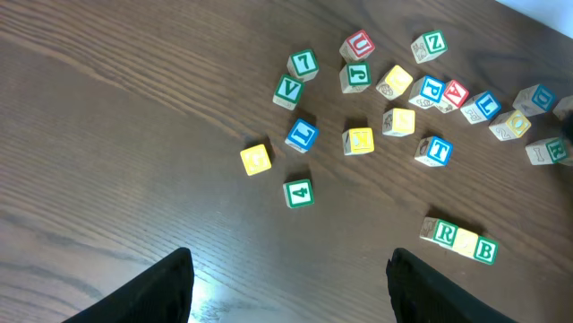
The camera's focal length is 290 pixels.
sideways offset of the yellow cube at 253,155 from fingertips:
Left: 4.1 centimetres
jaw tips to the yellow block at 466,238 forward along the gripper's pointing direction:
22.2 centimetres
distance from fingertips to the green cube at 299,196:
25.6 centimetres
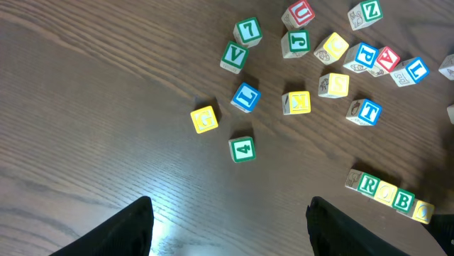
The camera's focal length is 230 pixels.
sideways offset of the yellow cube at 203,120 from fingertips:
Left: 3.3 centimetres
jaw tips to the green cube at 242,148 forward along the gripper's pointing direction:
20.0 centimetres
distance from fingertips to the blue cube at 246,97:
23.3 centimetres
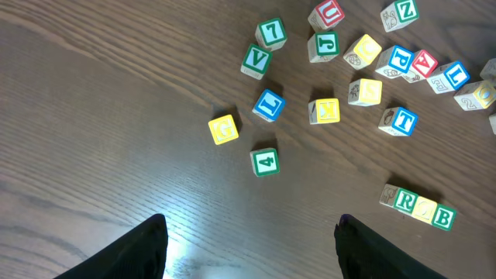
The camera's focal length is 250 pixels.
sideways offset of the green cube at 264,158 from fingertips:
Right: 1.9 centimetres
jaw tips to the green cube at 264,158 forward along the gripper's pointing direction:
20.1 centimetres
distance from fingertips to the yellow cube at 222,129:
22.0 centimetres
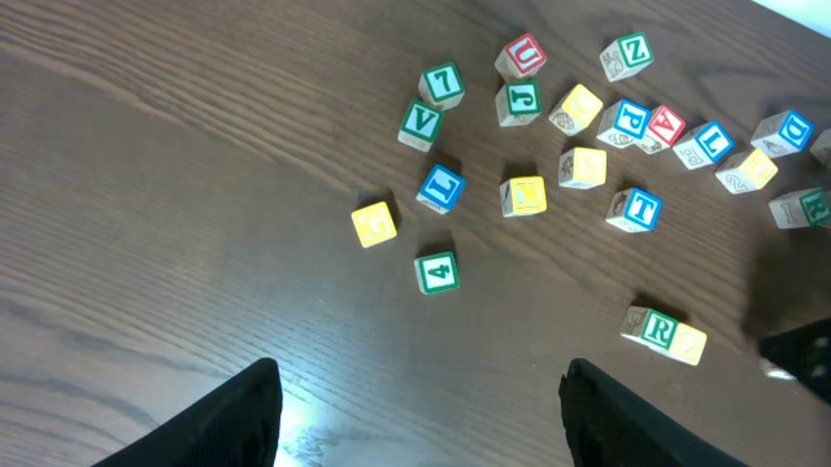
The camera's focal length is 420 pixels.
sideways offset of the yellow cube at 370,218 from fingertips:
Left: 3.9 centimetres
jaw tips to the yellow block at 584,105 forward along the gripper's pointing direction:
31.7 centimetres
